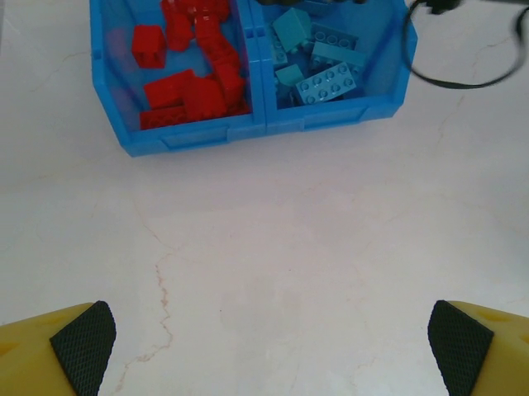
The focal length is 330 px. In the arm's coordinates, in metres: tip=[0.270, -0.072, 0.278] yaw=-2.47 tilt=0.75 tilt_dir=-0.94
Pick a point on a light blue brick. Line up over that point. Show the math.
Light blue brick: at (326, 86)
Going straight down, the gripper lands at: (260, 304)
Error right in the image ~ 0.072 m
Error up in the image ~ 0.230 m
Image right, in the arm's axes = (cos(yaw), sin(yaw)) = (cos(-2.47), sin(-2.47)) = (-0.783, -0.622)
Image up, in the arm's axes = (-sin(yaw), cos(yaw)) = (0.622, -0.783)
Move = error right * image right + error up * image up = 0.072 * (-0.783, -0.622) + 0.230 * (0.622, -0.783) = (0.087, -0.225) m
Target = tip + move = (0.270, -0.072) + (0.087, -0.225) = (0.357, -0.297) m
Distance to move = sqrt(0.087**2 + (-0.225)**2) = 0.241 m
Lined up already (within 0.02 m)? 0.241 >= 0.02, so no
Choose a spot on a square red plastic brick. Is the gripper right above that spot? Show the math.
Square red plastic brick: at (150, 47)
Going straight down, the gripper lands at: (260, 304)
Error right in the image ~ -0.133 m
Error up in the image ~ 0.294 m
Image right, in the arm's axes = (cos(yaw), sin(yaw)) = (cos(-2.47), sin(-2.47)) = (-0.783, -0.622)
Image up, in the arm's axes = (-sin(yaw), cos(yaw)) = (0.622, -0.783)
Move = error right * image right + error up * image up = -0.133 * (-0.783, -0.622) + 0.294 * (0.622, -0.783) = (0.287, -0.147) m
Target = tip + move = (0.270, -0.072) + (0.287, -0.147) = (0.557, -0.219) m
Distance to move = sqrt(0.287**2 + (-0.147)**2) = 0.322 m
Lined up (within 0.02 m)? 0.322 >= 0.02, so no
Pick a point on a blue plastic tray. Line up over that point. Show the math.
Blue plastic tray: at (375, 21)
Going straight down, the gripper lands at: (260, 304)
Error right in the image ~ 0.127 m
Error up in the image ~ 0.298 m
Image right, in the arm's axes = (cos(yaw), sin(yaw)) = (cos(-2.47), sin(-2.47)) = (-0.783, -0.622)
Image up, in the arm's axes = (-sin(yaw), cos(yaw)) = (0.622, -0.783)
Move = error right * image right + error up * image up = 0.127 * (-0.783, -0.622) + 0.298 * (0.622, -0.783) = (0.086, -0.312) m
Target = tip + move = (0.270, -0.072) + (0.086, -0.312) = (0.356, -0.384) m
Distance to move = sqrt(0.086**2 + (-0.312)**2) = 0.324 m
Lined up already (within 0.02 m)? 0.324 >= 0.02, so no
